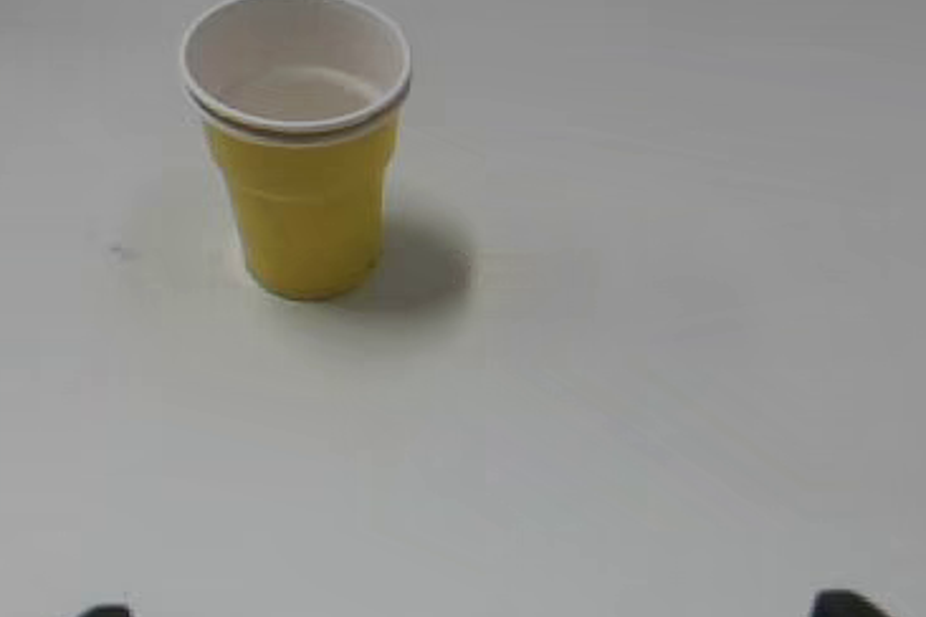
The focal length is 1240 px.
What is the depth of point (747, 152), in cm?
49.1
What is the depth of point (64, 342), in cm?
40.9
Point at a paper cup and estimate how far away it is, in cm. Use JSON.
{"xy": [297, 74], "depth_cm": 41.6}
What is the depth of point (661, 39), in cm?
53.5
